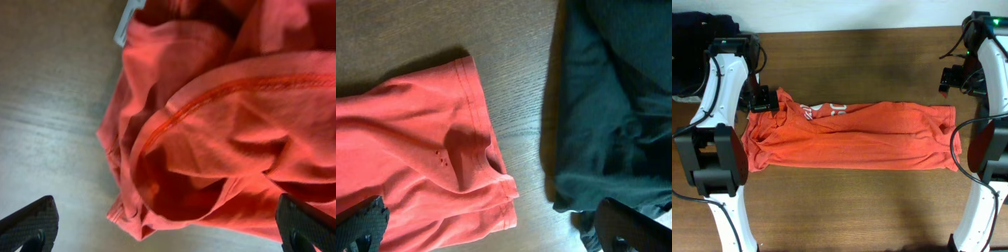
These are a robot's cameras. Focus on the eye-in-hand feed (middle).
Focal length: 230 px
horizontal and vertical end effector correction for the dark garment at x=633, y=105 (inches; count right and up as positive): +5, +0
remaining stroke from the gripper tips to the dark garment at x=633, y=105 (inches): 5
